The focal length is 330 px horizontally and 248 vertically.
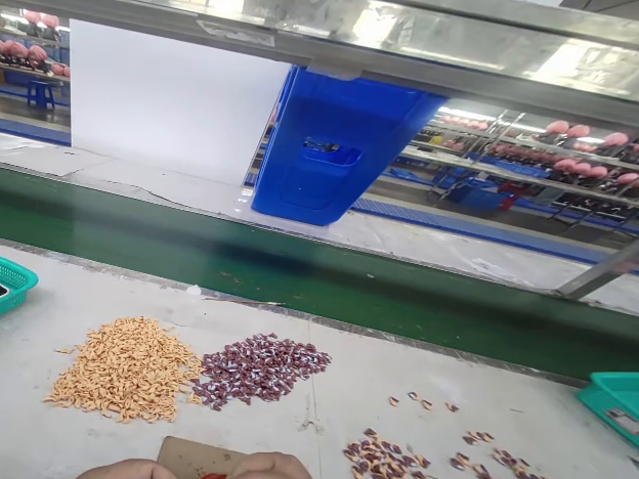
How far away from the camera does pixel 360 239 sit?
3.560ft

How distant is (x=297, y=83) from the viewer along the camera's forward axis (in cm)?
83.7

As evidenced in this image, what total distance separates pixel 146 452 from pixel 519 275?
122.8 centimetres

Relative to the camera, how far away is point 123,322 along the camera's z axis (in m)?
0.37

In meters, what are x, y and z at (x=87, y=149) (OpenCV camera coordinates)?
(-0.833, -0.466, 1.069)

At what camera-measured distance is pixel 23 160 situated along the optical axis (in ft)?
2.61

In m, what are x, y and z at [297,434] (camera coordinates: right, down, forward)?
(-0.017, 0.291, 0.351)

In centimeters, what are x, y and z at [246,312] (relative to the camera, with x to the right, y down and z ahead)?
(-11.2, 15.7, 51.6)

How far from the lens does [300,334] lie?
52.5 centimetres

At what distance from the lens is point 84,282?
41.7 cm

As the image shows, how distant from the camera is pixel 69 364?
287mm

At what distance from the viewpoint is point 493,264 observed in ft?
4.22

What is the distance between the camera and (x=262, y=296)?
1.953ft

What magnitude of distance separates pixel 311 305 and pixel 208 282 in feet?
0.66

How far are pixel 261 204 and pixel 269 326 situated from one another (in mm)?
609
